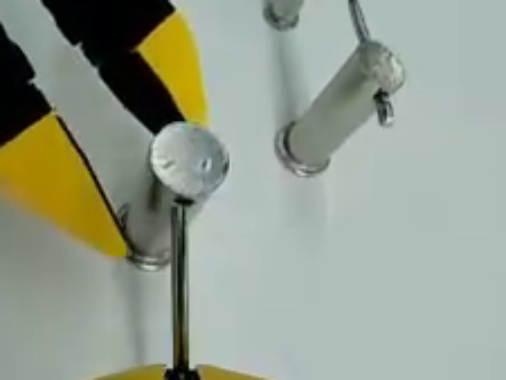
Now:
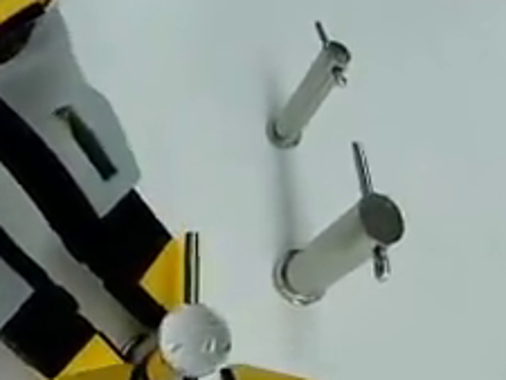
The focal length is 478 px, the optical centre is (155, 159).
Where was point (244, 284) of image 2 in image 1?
[245, 152]
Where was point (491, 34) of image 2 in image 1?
out of view
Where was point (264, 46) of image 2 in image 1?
out of view
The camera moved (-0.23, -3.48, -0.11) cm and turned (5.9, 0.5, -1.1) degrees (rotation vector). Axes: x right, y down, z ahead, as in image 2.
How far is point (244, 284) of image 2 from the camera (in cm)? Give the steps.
Match in image 1: (245, 152)
Lens distortion: too large to triangulate
Depth ≈ 19.3 cm
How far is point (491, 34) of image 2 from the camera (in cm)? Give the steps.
Match in image 1: out of view, so can't triangulate
Depth ≈ 36.6 cm
